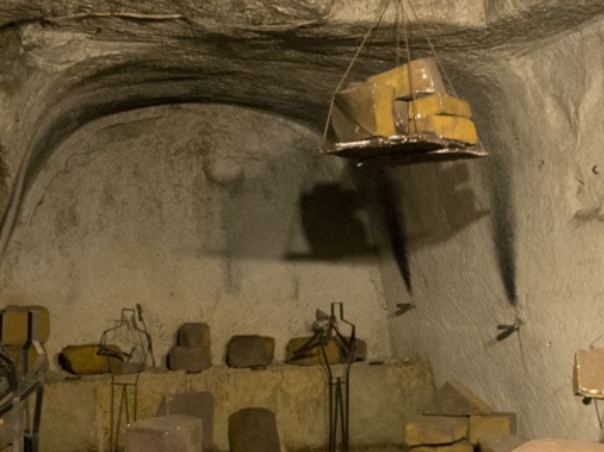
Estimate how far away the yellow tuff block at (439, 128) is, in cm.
572.7
